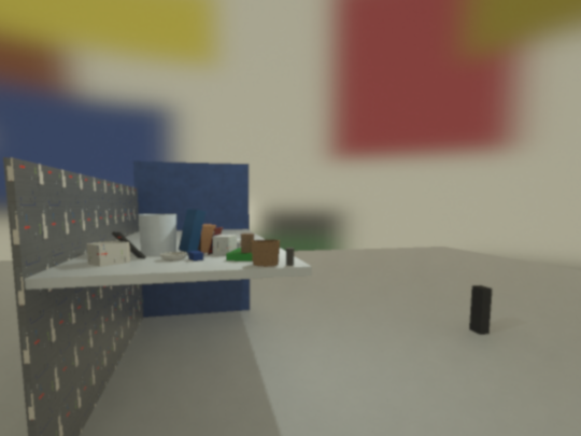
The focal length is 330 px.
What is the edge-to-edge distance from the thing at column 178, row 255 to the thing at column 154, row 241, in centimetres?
roughly 7 cm
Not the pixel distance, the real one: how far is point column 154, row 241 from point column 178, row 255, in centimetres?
roughly 17 cm
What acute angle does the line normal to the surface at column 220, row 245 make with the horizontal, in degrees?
roughly 0°
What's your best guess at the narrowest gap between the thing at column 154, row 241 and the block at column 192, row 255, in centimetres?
roughly 13 cm
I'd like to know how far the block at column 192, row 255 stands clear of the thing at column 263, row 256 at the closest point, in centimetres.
roughly 18 cm
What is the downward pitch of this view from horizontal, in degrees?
roughly 2°
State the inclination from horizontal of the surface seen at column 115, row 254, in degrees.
roughly 90°
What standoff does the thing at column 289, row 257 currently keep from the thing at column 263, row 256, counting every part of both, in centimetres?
roughly 2 cm
